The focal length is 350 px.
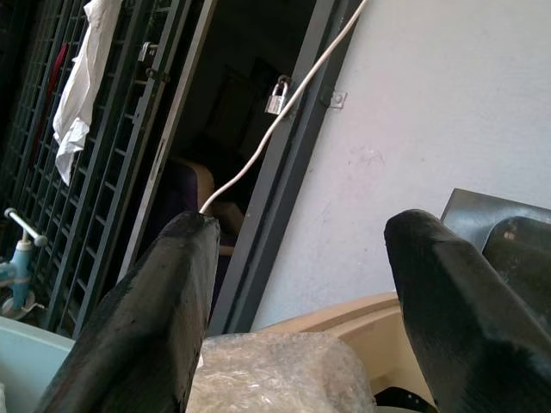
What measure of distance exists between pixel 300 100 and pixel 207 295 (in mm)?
716

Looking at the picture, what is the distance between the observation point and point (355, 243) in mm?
679

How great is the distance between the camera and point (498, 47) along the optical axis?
1.832ft

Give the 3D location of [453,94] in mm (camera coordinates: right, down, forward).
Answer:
(304, -181, 596)

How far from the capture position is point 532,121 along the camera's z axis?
51.8cm

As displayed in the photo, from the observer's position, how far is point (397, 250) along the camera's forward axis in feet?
0.306

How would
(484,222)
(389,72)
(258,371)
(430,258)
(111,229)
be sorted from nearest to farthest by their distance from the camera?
(430,258) < (258,371) < (484,222) < (389,72) < (111,229)

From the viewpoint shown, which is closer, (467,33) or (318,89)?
(467,33)

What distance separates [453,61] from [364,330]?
53.4 cm

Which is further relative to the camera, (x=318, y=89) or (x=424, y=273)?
(x=318, y=89)

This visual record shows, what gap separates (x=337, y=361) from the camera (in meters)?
0.208

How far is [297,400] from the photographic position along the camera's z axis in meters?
0.167

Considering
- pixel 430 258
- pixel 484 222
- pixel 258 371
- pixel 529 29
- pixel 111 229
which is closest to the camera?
pixel 430 258

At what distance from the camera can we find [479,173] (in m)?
0.556

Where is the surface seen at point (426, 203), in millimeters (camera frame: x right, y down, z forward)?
(261, 6, 602)

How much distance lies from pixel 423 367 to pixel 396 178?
59.7 centimetres

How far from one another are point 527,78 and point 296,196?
0.453 metres

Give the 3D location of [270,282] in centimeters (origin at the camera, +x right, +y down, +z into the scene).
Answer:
(-1.0, 18.6, 79.1)

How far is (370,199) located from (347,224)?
0.225 ft

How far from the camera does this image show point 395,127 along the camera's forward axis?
655 mm

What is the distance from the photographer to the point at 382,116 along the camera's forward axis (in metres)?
0.672

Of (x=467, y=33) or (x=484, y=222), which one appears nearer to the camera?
(x=484, y=222)

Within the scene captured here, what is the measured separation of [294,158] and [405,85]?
262 millimetres
